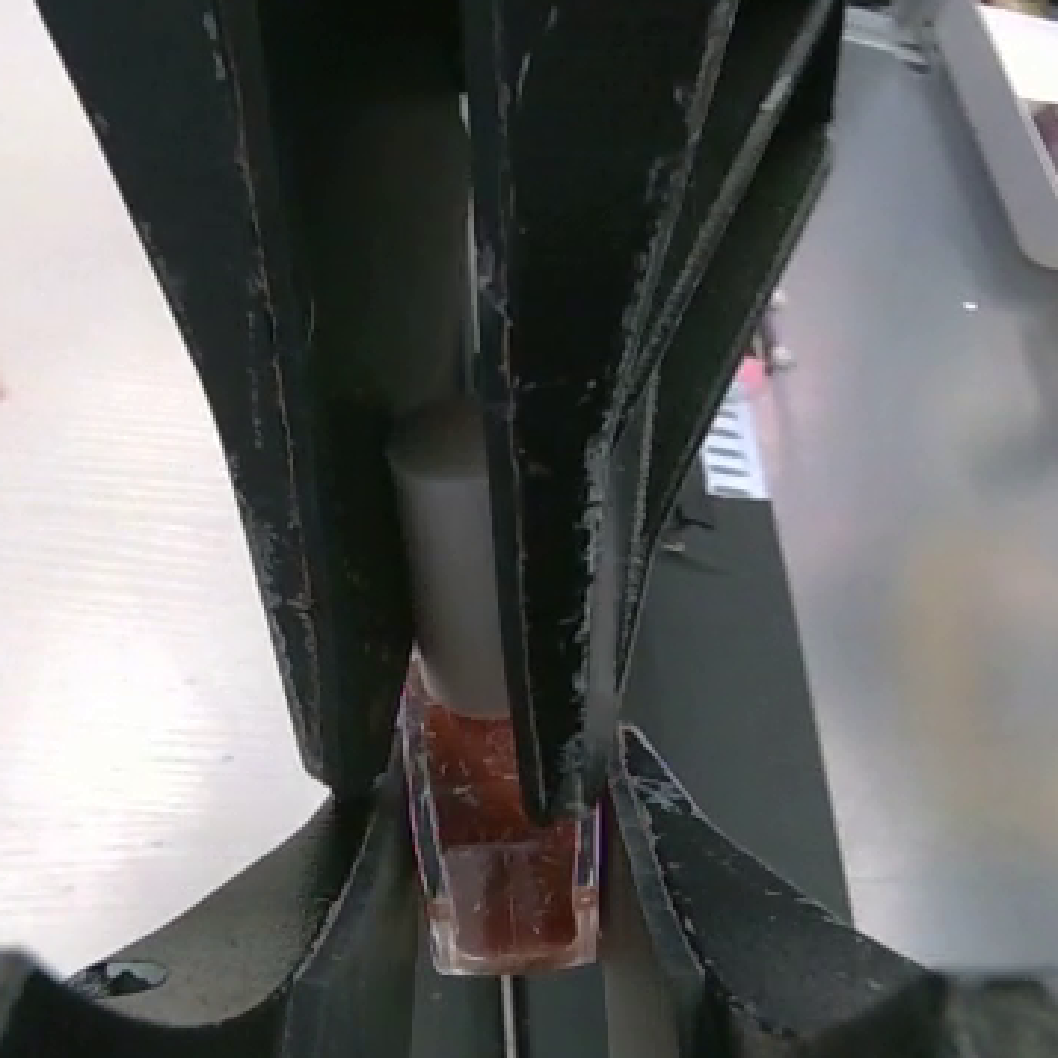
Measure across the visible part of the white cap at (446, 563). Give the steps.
Actual size ≈ 3.0 cm
Opposite edges: (433, 408), (460, 712)
Size in pixels = √((460 − 433)² + (712 − 408)²) = 305 px
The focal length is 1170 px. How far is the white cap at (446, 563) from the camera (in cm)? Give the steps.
Depth = focal length × actual size / size in pixels = 1170 × 3.0 / 305 = 11.5 cm
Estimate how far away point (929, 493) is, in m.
0.543
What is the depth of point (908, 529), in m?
0.528
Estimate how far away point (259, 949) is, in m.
0.080
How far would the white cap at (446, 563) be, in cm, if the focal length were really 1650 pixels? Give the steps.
Depth = focal length × actual size / size in pixels = 1650 × 3.0 / 305 = 16.2 cm
